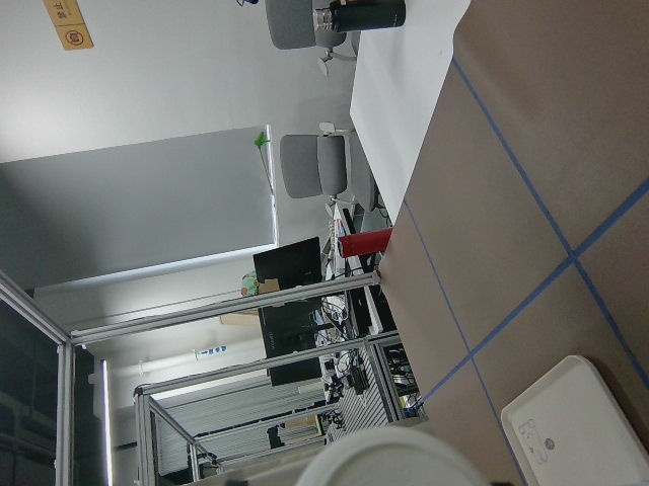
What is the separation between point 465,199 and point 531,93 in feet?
0.833

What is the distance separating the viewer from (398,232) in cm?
121.6

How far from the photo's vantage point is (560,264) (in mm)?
623

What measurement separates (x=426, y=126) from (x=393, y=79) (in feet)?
0.759

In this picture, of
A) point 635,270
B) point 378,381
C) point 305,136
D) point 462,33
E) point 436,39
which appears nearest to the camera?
point 635,270

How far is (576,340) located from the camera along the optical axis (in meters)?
0.618

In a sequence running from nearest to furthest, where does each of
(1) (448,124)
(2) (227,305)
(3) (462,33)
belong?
(3) (462,33), (1) (448,124), (2) (227,305)

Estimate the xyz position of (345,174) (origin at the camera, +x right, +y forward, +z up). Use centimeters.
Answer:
(13.1, 313.6, 44.8)

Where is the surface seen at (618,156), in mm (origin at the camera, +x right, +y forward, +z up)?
(312, 499, 91)

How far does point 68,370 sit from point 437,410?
0.965 metres

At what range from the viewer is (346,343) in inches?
77.70

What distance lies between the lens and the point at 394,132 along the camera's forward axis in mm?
1387

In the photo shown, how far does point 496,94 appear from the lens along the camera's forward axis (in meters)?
0.690

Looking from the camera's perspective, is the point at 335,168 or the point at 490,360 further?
the point at 335,168

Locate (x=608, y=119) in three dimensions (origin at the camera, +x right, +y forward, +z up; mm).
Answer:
(304, 502, 131)

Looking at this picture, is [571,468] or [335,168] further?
[335,168]

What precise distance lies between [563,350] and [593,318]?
8.9 centimetres

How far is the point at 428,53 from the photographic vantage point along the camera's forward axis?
3.587ft

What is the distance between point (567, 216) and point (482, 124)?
0.222 m

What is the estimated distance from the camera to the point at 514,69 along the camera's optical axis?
638mm

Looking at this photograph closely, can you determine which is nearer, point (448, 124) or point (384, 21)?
point (448, 124)

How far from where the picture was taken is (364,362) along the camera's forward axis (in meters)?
2.040

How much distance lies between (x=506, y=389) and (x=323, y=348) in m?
1.193
